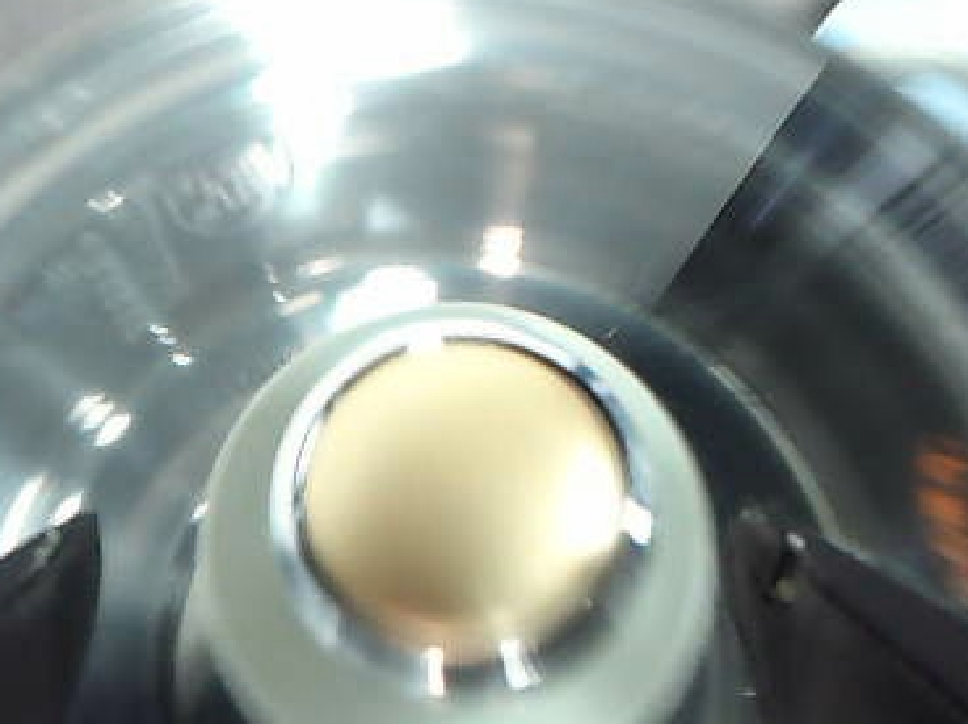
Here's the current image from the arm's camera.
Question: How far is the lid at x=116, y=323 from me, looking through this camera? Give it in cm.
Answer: In camera coordinates, the lid at x=116, y=323 has a depth of 24.1 centimeters.

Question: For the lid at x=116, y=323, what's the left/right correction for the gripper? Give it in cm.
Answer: The left-right offset of the lid at x=116, y=323 with respect to the end effector is 6.2 centimeters to the left.

